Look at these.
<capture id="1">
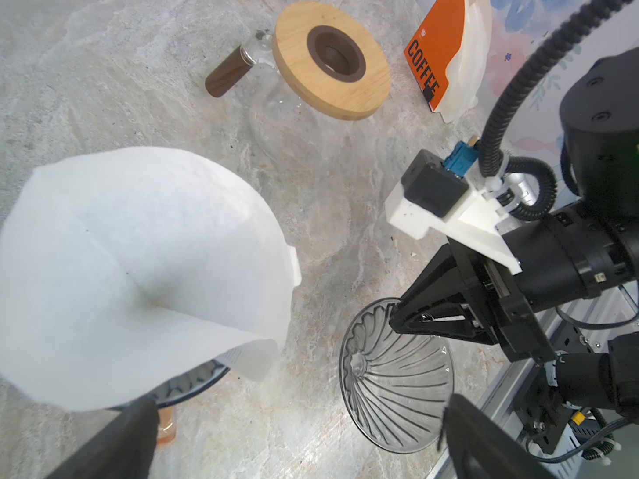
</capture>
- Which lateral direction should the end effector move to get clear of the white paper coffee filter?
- Right.
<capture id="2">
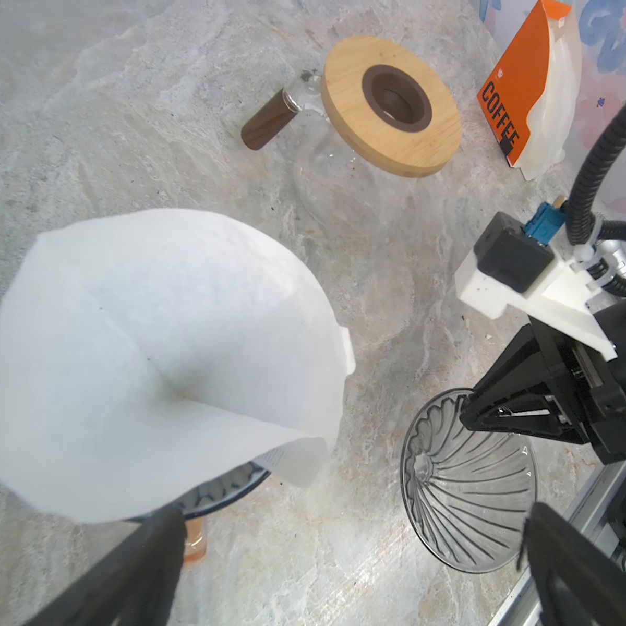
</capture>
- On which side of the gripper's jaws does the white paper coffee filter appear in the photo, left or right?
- Left.
